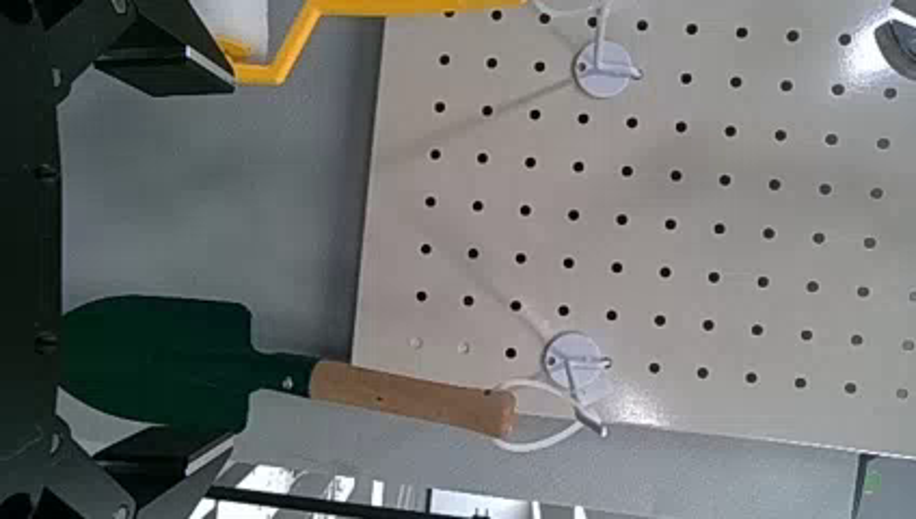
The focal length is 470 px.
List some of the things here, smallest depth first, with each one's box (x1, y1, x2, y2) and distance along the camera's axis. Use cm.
1. yellow plastic object: [220, 0, 527, 84]; 20.7 cm
2. white wall hook: [575, 41, 644, 99]; 27.6 cm
3. white pegboard: [354, 0, 916, 456]; 27.6 cm
4. white wall hook: [542, 331, 611, 437]; 28.1 cm

